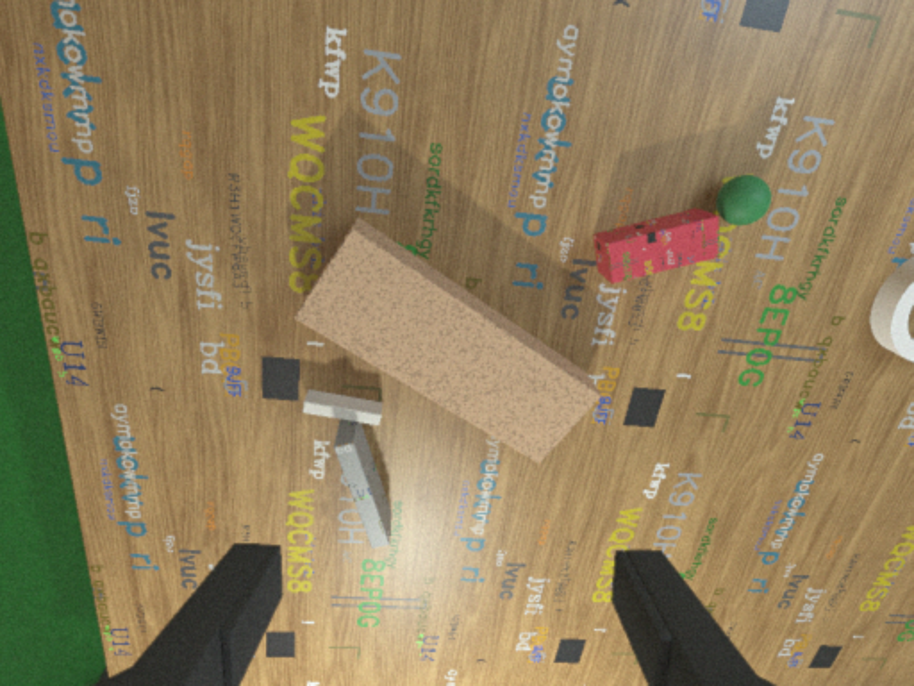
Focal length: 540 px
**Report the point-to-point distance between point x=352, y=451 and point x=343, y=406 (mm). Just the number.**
41

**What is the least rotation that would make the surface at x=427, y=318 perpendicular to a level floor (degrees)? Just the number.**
90

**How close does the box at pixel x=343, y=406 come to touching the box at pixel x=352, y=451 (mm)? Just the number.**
7

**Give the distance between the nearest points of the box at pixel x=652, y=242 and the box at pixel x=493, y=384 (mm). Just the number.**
80

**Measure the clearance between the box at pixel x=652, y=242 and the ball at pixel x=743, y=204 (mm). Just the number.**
9

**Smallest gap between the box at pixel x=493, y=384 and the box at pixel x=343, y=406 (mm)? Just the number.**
48

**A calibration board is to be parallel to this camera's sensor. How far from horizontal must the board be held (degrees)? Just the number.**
24

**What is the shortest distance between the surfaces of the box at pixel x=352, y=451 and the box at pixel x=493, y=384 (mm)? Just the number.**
73

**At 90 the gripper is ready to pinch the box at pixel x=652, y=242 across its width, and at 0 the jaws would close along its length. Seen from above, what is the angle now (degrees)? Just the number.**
15

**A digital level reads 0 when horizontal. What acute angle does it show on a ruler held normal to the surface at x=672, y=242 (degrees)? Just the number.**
90

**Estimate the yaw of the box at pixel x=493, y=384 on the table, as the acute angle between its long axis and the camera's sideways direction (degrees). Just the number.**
36

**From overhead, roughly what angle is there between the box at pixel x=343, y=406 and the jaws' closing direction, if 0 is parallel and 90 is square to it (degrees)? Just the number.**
13

